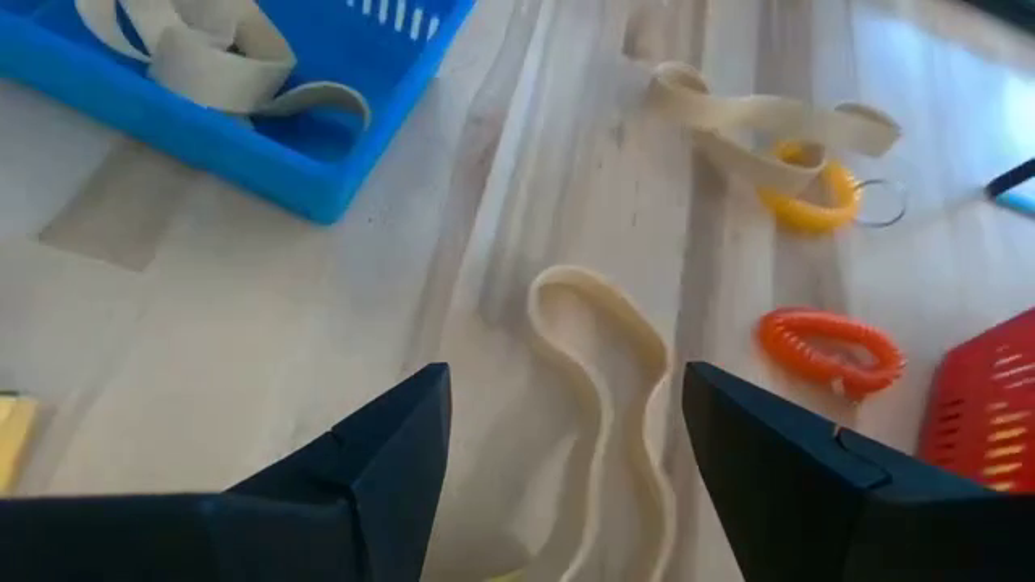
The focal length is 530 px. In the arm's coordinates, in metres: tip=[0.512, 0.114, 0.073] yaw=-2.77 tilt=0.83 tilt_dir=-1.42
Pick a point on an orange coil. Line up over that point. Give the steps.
Orange coil: pixel (828, 343)
Where the gripper would land: (508, 437)
Offset right in the image: about 0.137 m
Offset up in the image: about 0.045 m
Image right, in the arm's axes = (cos(yaw), sin(yaw)) = (cos(-2.77), sin(-2.77)) = (-0.932, -0.363)
Image up, in the arm's axes = (-sin(yaw), cos(yaw)) = (0.363, -0.932)
Move = offset right * image right + offset up * image up = 0.137 * (-0.932, -0.363) + 0.045 * (0.363, -0.932) = (-0.111, -0.092) m
New position = tip + move = (0.512, 0.114) + (-0.111, -0.092) = (0.401, 0.022) m
Distance to move = sqrt((-0.111)^2 + (-0.092)^2) = 0.144 m
Lined up already (within 0.02 m)? 0.144 >= 0.02, so no
